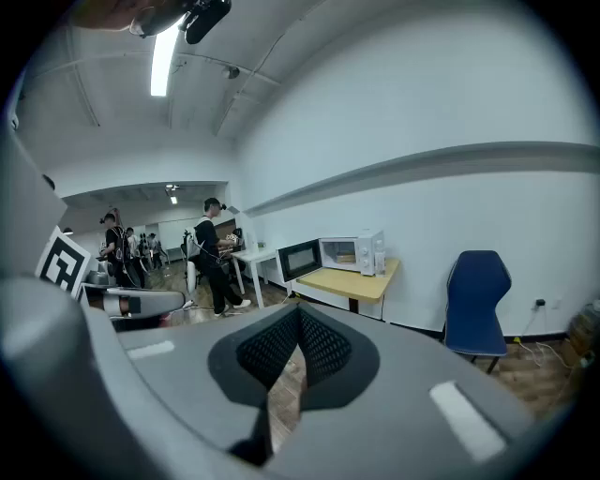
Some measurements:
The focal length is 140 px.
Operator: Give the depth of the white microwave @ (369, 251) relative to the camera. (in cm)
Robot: ~81.3 cm
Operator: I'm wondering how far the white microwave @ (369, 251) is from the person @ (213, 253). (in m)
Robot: ~1.696 m
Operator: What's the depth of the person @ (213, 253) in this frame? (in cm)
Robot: ~158.9 cm
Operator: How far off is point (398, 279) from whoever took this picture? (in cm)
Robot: ~105.6 cm
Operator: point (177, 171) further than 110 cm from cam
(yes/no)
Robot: yes
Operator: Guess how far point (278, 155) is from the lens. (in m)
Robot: ~1.687 m
